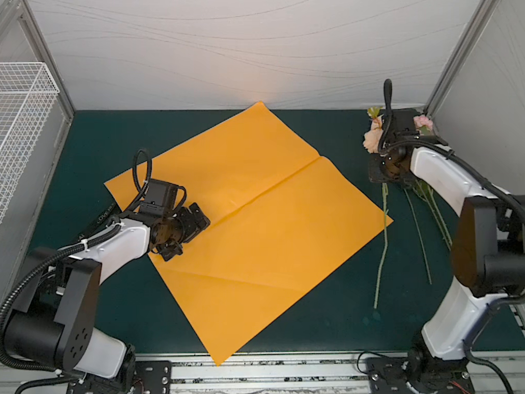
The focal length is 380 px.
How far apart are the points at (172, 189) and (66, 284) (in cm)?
30.7
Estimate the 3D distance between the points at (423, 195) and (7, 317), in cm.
96.7
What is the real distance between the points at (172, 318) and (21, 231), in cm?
47.2
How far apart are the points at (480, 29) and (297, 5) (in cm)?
50.3
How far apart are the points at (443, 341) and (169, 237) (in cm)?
52.2
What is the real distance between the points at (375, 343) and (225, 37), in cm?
83.4
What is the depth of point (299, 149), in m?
1.157
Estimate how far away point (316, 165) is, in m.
1.109
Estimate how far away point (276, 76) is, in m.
1.172
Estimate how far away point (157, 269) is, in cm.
89.1
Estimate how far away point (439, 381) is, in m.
0.691
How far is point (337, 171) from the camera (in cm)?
108.6
